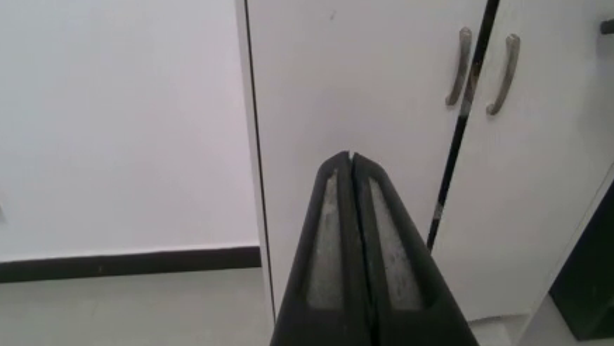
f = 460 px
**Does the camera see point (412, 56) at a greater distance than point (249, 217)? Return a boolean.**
False

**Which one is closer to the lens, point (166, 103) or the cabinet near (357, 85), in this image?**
the cabinet near (357, 85)

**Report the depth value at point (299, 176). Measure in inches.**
Roughly 21.3 inches.

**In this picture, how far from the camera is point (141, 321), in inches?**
Around 37.5 inches.

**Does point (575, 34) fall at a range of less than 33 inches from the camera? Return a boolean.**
True

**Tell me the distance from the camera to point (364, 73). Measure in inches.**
Maybe 18.4 inches.

